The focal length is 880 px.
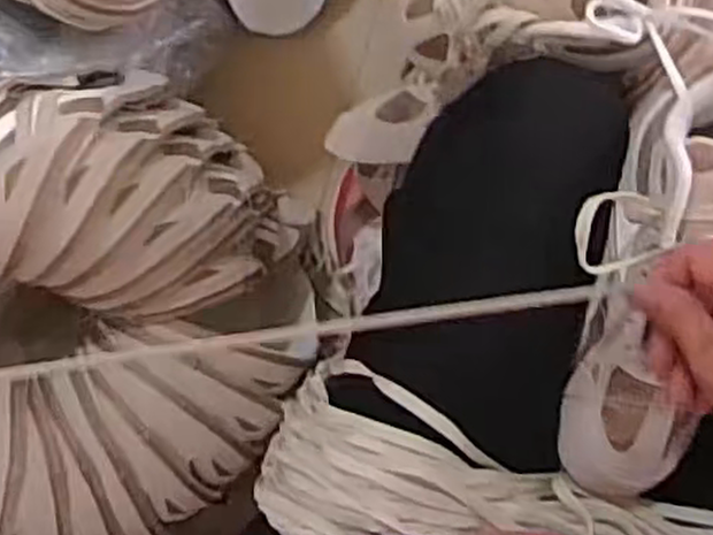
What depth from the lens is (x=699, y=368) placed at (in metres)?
0.415

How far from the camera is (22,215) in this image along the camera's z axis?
2.024 feet

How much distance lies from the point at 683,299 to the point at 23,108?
1.520 ft

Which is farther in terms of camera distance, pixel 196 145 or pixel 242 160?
pixel 242 160

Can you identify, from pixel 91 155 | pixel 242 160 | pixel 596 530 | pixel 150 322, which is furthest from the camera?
pixel 242 160

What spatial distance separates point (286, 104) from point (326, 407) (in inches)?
18.20

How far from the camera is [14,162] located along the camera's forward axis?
0.607 meters

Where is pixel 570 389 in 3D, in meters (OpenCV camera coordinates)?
(0.127, 0.071, 0.523)

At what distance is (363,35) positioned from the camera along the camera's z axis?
91.1 centimetres

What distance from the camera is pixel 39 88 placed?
2.134 ft

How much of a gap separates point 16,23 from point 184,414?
381mm

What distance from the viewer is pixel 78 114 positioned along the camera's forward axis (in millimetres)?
628

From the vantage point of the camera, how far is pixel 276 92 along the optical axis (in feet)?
2.996

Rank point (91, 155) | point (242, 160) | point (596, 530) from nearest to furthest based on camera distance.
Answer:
point (596, 530), point (91, 155), point (242, 160)

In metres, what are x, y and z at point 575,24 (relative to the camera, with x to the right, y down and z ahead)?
(0.124, -0.138, 0.489)

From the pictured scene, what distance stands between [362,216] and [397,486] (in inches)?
15.76

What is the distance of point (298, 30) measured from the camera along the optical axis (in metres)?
0.895

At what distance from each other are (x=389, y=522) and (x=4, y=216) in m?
0.343

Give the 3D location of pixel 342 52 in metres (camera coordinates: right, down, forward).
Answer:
(-0.015, -0.228, 0.915)

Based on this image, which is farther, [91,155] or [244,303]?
[244,303]

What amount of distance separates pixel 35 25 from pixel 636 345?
0.596 meters

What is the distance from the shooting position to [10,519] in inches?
25.11
